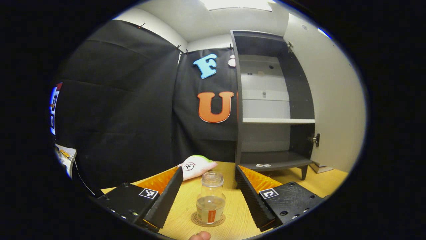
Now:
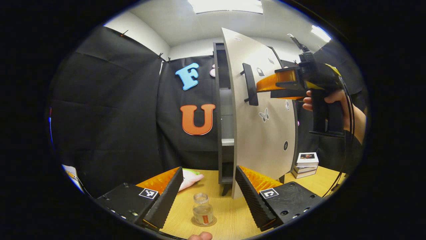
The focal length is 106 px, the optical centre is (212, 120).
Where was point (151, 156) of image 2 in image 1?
[163, 143]
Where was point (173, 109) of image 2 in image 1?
[190, 96]
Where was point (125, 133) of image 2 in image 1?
[138, 116]
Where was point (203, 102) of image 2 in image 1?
[221, 89]
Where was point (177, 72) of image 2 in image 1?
[195, 62]
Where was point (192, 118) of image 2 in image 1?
[209, 105]
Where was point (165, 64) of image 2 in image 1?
[183, 55]
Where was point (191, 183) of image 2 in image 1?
[202, 171]
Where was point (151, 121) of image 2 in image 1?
[167, 107]
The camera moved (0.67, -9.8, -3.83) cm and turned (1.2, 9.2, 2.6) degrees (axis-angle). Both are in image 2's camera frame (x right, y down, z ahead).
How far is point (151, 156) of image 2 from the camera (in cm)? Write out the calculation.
Match in image 1: (163, 143)
Lens distortion: too large to triangulate
Depth ≈ 76.6 cm
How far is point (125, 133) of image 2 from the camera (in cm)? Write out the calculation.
Match in image 1: (138, 116)
Lens distortion: too large to triangulate
Depth ≈ 59.6 cm
